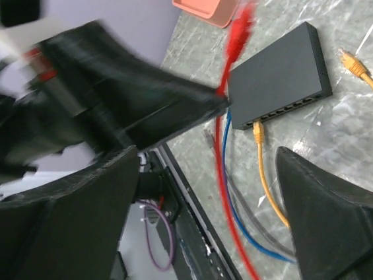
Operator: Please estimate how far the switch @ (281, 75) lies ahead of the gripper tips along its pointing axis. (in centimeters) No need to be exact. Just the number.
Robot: 19
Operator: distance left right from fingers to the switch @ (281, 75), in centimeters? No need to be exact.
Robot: 9 right
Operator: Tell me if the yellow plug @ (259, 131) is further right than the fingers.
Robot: yes
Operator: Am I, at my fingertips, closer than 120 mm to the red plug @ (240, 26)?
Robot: yes
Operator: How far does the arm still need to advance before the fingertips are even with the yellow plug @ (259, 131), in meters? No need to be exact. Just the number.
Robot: 0.15
